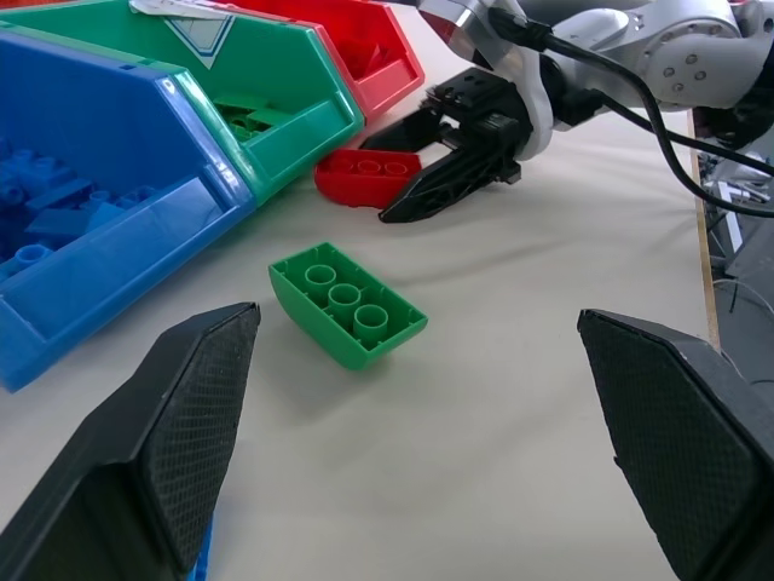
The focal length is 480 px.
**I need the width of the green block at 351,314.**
~34 mm

